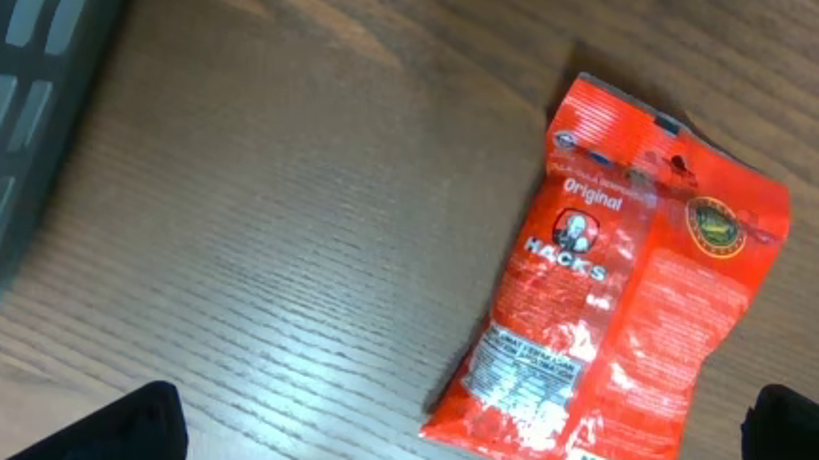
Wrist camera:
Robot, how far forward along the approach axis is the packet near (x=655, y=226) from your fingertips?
14.4 centimeters

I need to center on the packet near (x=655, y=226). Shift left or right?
right

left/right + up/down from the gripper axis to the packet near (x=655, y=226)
right by 7.8 centimeters and down by 4.4 centimeters

